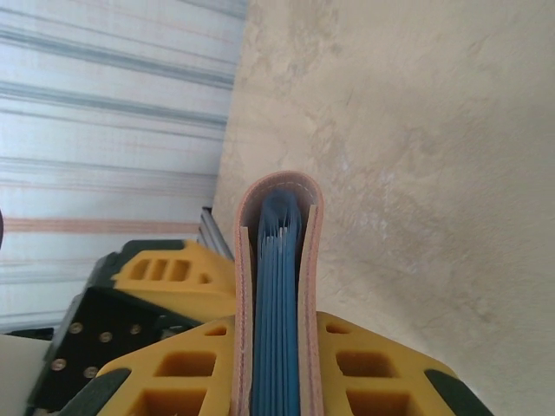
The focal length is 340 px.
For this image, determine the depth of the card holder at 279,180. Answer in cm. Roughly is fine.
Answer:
About 9 centimeters from the camera.
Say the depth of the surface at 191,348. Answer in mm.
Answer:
Roughly 72 millimeters from the viewpoint.
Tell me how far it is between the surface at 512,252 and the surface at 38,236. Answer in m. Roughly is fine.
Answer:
Best guess: 0.69 meters.
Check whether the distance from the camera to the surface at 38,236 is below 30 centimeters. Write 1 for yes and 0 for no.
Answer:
0
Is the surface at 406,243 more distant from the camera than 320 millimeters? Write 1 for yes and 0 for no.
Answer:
0
